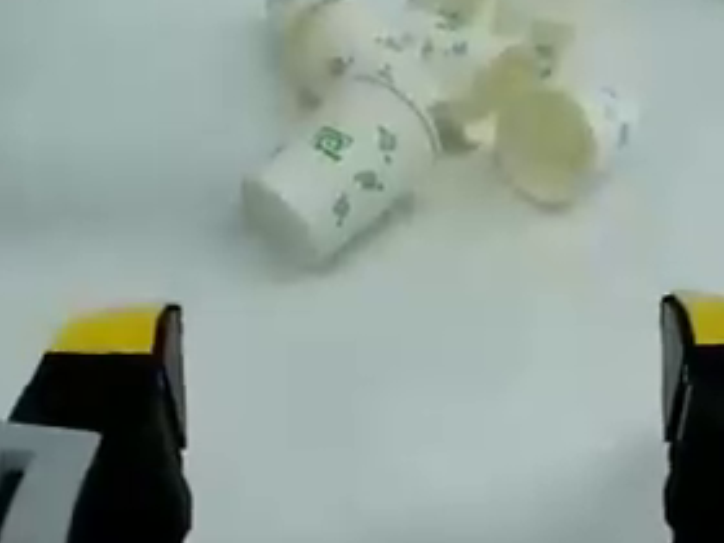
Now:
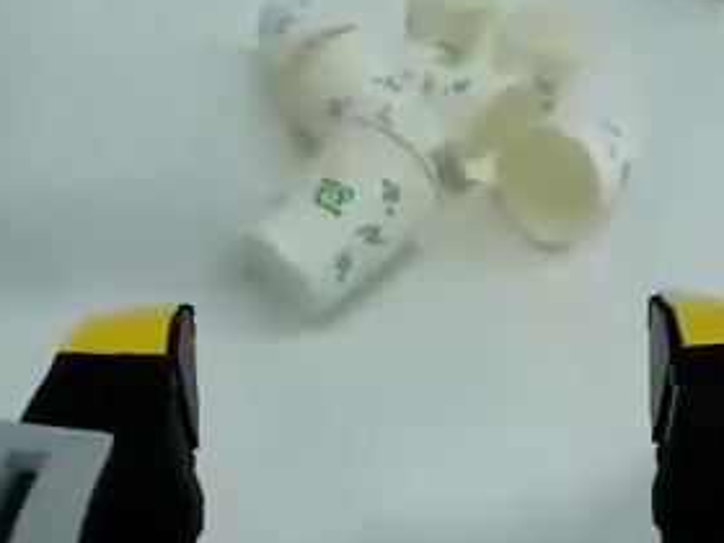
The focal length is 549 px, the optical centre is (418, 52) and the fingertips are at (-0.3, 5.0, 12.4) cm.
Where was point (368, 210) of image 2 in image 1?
[366, 157]
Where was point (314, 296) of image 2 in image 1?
[312, 242]
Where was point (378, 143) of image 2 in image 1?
[379, 97]
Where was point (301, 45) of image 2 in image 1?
[305, 10]
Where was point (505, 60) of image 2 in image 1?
[505, 26]
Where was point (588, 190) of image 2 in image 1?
[584, 150]
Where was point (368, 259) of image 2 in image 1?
[366, 206]
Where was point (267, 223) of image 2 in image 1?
[267, 169]
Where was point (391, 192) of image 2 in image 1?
[388, 141]
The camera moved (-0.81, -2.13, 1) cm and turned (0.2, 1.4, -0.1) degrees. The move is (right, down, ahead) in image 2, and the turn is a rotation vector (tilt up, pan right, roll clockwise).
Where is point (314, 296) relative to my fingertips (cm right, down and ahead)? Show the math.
Match in image 1: (312, 242)
Lens distortion: too large to triangulate
Depth by eye ≈ 21.8 cm
Right of the camera ≈ -4.5 cm
Down from the camera ≈ 10.5 cm
From the fingertips = (right, down, depth) - fingertips = (-4.5, 10.5, 21.8) - (-0.3, 5.0, 12.4) = (-4.2, 5.5, 9.4) cm
Between the fingers? no
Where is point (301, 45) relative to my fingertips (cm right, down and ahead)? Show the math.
Match in image 1: (305, 10)
Lens distortion: small
Without the rotation = (305, 10) rotated by (-0.2, -1.4, 0.1) degrees = (291, 11)
Disparity in y = 11 - 45 = -34 px
Pixels from centre = 11 - 52 = -41 px
Depth = (focal length · move down - pixels from centre · move ahead) / disparity = (549 · (-2.13) - (-41) · 1) / (-34) = (-1169.37 - (-41)) / (-34) = -1128.37 / (-34) = 33.2 cm
Right of the camera = (x - centre x) · depth / focal length = (301 - 418) · 33.2 / 549 = -7.1 cm
Down from the camera = (y - centre y) · depth / focal length = (45 - 52) · 33.2 / 549 = -0.4 cm
From the fingertips = (right, down, depth) - fingertips = (-7.1, -0.4, 33.2) - (-0.3, 5.0, 12.4) = (-6.8, -5.4, 20.8) cm
Between the fingers? no
